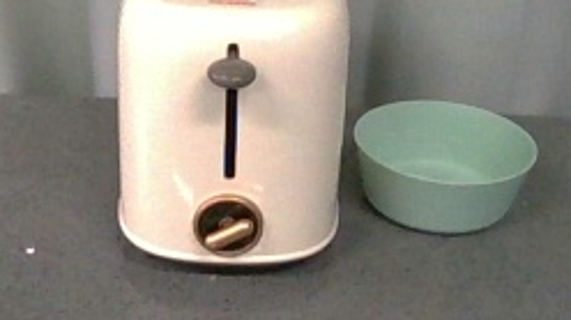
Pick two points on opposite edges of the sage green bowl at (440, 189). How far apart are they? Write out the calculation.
True size ~ 11.4 cm
Edge pixels: (360, 168), (530, 168)
Size in the image = 530 - 360 = 170 px
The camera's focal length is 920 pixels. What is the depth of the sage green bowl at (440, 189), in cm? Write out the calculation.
Depth = focal length * true size / size in the image = 920 * 11.4 / 170 = 61.7 cm
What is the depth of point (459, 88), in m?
0.75
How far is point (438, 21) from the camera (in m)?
0.73
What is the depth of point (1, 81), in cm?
78.3
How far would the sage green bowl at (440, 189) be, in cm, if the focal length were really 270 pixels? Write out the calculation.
Depth = focal length * true size / size in the image = 270 * 11.4 / 170 = 18.1 cm
